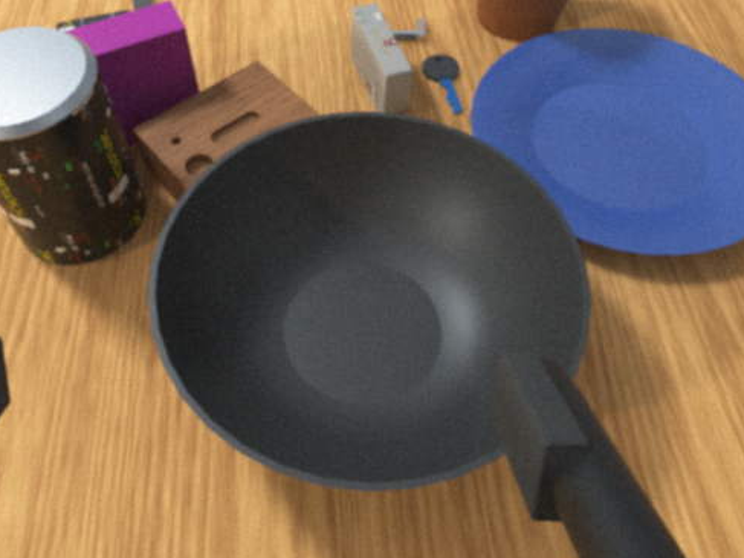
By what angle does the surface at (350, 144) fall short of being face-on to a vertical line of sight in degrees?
64
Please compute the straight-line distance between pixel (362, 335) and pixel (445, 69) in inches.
8.1
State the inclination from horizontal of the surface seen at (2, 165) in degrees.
90
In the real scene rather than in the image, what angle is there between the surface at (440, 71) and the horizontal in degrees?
2
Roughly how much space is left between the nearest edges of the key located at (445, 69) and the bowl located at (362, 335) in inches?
3.5
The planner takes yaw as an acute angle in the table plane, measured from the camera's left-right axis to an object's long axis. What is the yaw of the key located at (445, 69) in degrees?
88
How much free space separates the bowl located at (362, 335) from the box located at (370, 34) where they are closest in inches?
2.2
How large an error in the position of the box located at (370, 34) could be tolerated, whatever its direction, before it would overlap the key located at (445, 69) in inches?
1.0
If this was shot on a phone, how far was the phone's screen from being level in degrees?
31
